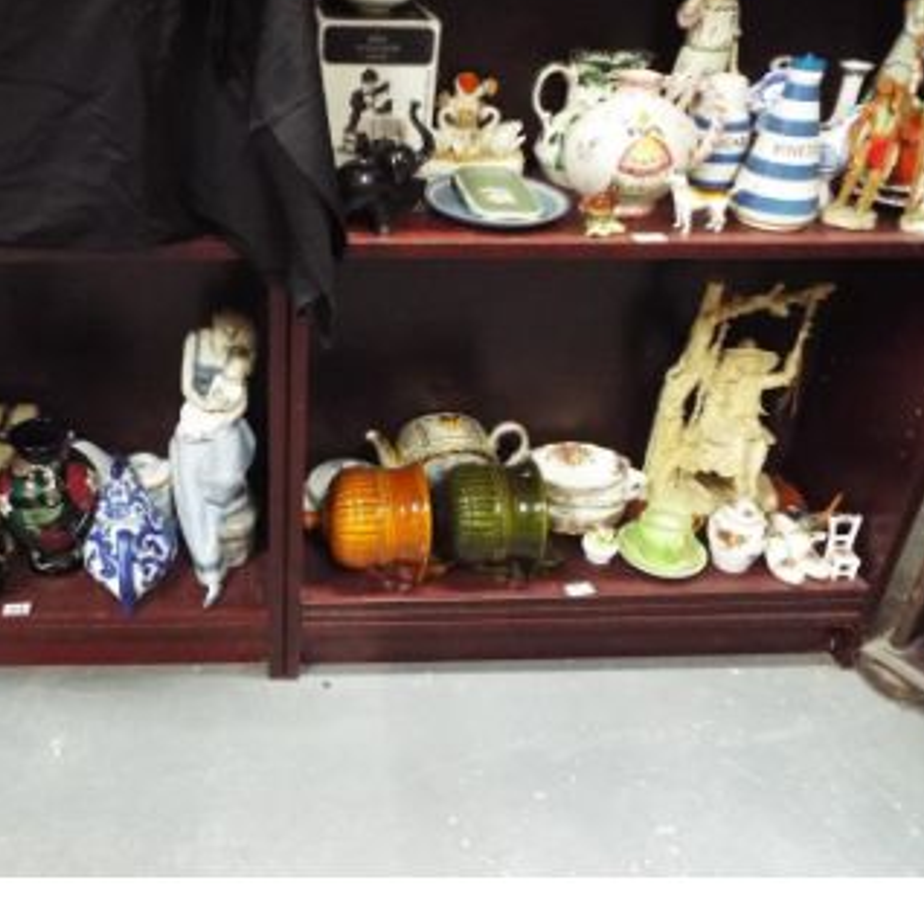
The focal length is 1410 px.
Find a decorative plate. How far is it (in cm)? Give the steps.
Position in the image: (460, 210)
Opposite edges: (425, 201), (570, 207)
Apparent size = √((570 - 425)² + (207 - 201)²) = 145 px
True size ≈ 17.1 cm
Distance = focal length · true size / apparent size = 1410 · 17.1 / 145 = 166.3 cm
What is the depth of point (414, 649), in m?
1.895
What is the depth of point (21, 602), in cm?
184.4
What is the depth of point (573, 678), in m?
1.882
